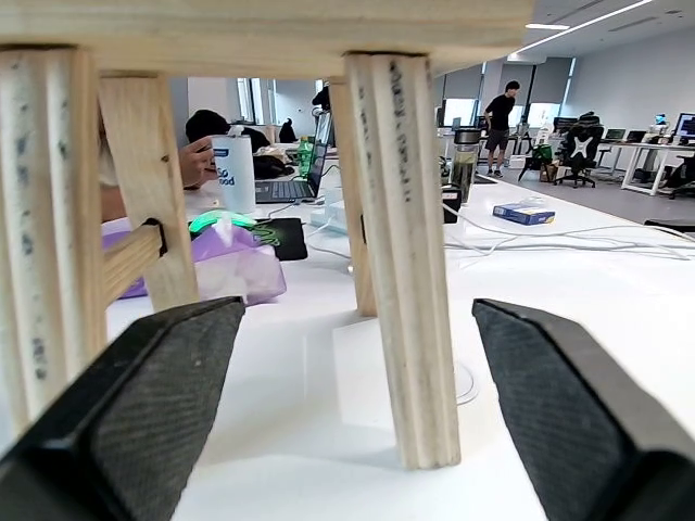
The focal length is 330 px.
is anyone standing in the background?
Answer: Yes, one person in black
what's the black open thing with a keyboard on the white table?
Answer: It's a laptop.
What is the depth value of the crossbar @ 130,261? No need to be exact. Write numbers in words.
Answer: Twenty centimetres.
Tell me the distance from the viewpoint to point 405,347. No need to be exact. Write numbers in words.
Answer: Seventeen centimetres.
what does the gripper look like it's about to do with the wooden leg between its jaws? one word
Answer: Grasping
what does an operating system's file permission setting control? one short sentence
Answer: It controls who can read, write or run a file.
